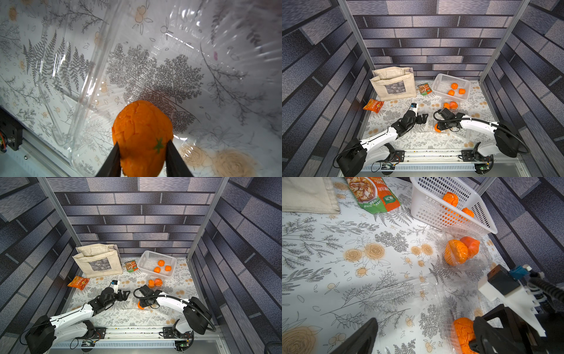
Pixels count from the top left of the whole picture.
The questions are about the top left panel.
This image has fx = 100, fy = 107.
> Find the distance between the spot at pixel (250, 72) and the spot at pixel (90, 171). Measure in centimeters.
26.2
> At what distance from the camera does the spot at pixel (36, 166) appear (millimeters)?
230
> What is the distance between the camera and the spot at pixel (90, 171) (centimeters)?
17.9
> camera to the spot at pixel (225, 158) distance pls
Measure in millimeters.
109
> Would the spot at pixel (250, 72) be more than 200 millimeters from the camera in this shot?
Nope.
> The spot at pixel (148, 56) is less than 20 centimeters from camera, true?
Yep.
